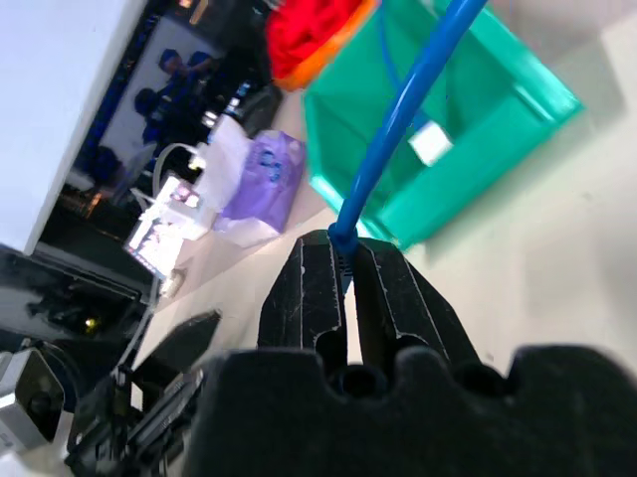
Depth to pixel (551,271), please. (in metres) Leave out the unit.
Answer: 0.173
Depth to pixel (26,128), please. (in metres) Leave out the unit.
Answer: 0.956
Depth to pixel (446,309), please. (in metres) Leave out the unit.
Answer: 0.076
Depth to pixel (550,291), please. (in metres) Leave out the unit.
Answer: 0.169
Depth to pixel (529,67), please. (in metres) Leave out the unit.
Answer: 0.170
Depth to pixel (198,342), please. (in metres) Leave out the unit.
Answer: 0.249
